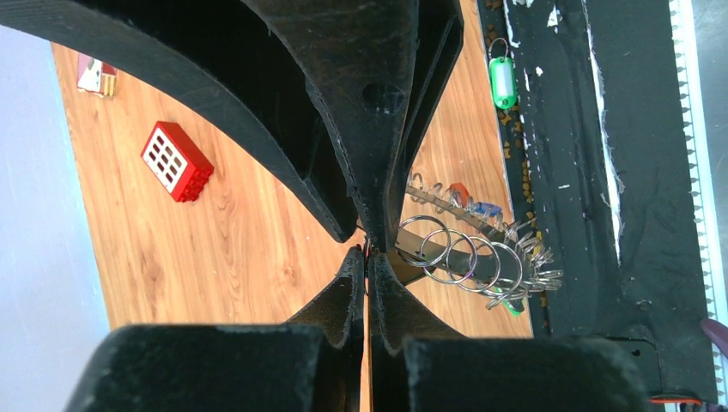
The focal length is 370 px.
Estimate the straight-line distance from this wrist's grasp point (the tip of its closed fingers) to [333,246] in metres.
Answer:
0.292

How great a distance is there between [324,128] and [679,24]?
326mm

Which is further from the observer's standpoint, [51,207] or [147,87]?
[51,207]

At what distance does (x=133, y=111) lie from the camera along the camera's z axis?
56.6 centimetres

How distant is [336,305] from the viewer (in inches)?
3.42

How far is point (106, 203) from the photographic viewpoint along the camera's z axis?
622 mm

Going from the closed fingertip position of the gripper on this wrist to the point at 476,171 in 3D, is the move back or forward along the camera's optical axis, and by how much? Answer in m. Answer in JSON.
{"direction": "forward", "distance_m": 0.211}

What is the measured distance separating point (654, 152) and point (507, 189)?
11.6 centimetres

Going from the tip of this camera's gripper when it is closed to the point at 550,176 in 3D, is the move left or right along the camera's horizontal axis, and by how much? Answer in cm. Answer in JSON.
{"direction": "right", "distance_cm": 16.3}

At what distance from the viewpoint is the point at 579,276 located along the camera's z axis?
329 millimetres

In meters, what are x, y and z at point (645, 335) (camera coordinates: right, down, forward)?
(0.232, 0.106, 0.310)

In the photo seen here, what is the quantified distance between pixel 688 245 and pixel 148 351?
1.233 ft

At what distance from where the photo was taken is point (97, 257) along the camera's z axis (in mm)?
650

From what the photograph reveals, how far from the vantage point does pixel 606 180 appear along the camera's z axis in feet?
1.023

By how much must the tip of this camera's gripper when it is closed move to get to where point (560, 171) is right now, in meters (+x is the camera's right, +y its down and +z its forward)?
(0.170, -0.052, 0.179)

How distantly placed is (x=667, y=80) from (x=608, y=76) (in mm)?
40

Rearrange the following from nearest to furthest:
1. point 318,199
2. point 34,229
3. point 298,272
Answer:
point 318,199, point 298,272, point 34,229

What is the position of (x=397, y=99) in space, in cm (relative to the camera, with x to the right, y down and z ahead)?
(0.5, -2.0, 6.7)

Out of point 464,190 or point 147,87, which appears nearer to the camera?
point 464,190

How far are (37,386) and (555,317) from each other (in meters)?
0.750

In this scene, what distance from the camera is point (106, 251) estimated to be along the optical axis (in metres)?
0.637

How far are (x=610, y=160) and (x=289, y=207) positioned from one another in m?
0.339

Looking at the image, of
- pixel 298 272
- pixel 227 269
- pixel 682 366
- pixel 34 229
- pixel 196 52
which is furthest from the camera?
pixel 34 229

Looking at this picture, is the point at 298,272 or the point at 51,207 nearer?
the point at 298,272

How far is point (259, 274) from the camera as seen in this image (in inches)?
19.38

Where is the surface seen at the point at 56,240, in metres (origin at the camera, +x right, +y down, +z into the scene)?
(-0.530, 0.052, 0.618)

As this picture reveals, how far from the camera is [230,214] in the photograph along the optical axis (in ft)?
1.646
